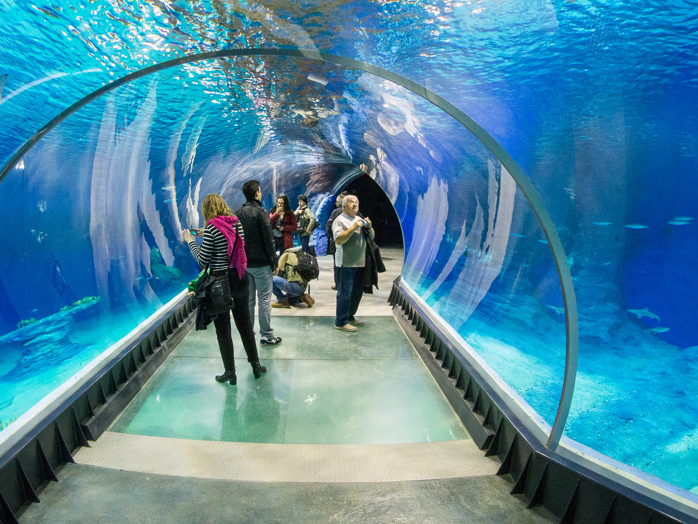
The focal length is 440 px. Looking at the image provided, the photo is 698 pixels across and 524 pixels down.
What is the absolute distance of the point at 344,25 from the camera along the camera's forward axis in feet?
11.1

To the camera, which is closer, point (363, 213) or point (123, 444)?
point (123, 444)

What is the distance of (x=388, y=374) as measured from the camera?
5.81 m

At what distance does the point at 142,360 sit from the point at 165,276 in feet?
12.4

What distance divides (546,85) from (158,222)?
24.4ft

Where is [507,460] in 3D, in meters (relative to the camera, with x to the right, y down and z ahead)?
(1.25, 1.58, 3.78)

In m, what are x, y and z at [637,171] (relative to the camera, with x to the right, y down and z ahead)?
(3.03, -0.98, 4.84)

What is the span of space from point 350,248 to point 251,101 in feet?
10.1

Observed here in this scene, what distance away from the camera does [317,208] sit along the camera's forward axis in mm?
23288

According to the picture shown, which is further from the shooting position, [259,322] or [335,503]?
[259,322]

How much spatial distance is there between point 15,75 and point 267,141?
815 centimetres

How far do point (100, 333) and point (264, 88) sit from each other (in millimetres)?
4819

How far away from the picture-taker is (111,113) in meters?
5.99

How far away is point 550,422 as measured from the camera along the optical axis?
12.9 feet

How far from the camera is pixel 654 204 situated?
524 centimetres

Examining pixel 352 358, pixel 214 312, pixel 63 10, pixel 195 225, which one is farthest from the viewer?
pixel 195 225

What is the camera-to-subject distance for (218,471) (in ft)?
11.9

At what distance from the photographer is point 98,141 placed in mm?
6359

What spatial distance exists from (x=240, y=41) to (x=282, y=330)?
15.9ft

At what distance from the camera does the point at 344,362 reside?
6107mm

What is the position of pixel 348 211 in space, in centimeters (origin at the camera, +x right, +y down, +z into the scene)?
(-4, -79, 666)

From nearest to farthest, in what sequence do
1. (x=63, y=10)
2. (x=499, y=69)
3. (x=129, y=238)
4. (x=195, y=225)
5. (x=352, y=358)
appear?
(x=63, y=10) → (x=499, y=69) → (x=352, y=358) → (x=129, y=238) → (x=195, y=225)
